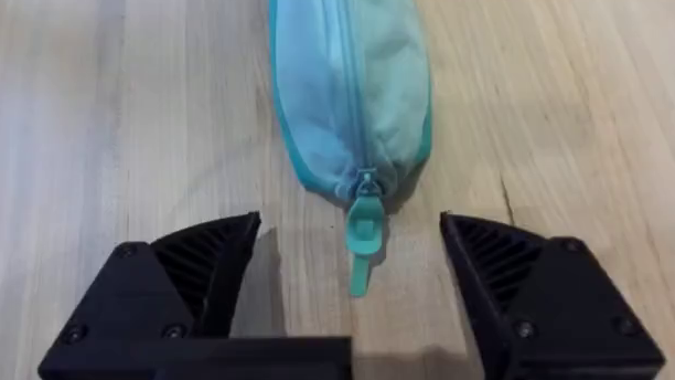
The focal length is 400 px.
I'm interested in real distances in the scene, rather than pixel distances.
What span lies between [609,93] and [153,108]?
11.06 inches

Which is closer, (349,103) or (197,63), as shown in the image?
(349,103)

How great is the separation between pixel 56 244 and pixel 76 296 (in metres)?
0.036

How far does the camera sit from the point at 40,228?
252 mm

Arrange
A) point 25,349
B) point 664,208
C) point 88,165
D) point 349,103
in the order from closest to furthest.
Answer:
point 349,103
point 664,208
point 25,349
point 88,165

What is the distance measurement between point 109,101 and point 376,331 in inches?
8.98

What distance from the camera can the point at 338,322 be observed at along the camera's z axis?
0.213 meters

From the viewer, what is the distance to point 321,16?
0.182 meters

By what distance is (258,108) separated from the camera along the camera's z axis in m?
0.258

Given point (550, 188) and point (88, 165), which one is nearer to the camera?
point (550, 188)

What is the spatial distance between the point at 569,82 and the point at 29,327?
1.125 feet

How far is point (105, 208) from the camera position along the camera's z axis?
0.823ft

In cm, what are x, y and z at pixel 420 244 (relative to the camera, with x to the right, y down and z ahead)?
(4.5, 3.0, 21.9)

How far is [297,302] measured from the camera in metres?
0.219

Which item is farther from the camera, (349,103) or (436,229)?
(436,229)

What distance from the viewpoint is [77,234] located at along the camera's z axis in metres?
0.248

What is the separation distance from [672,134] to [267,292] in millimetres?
239

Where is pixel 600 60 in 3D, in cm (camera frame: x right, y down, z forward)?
(15.7, -7.7, 23.6)

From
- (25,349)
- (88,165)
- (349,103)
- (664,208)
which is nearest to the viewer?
(349,103)

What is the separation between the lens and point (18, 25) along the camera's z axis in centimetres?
30.5

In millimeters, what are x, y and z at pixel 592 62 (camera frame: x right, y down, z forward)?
(152, -76, 236)

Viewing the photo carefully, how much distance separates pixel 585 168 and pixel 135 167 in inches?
10.48

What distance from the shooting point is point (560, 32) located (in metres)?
0.245
